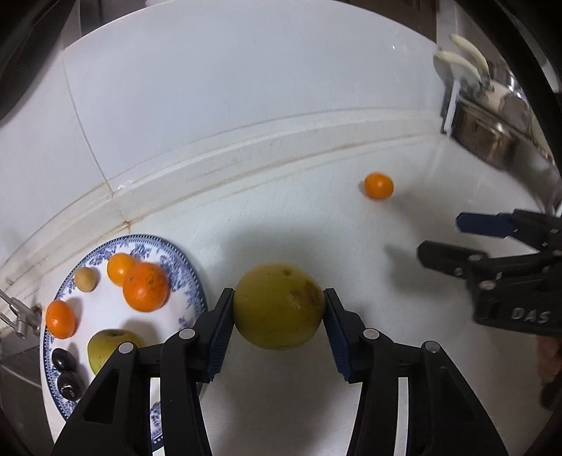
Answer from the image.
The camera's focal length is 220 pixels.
Question: Would you say the yellow-green fruit at pixel 280,304 is wider than 1 in?
Answer: yes

Question: For the yellow-green fruit at pixel 280,304 to end up at the orange at pixel 145,285, does it shift right or left?
Answer: left

Question: So in this shot, is the yellow-green fruit at pixel 280,304 right or left of the plate at pixel 100,309?
Answer: right

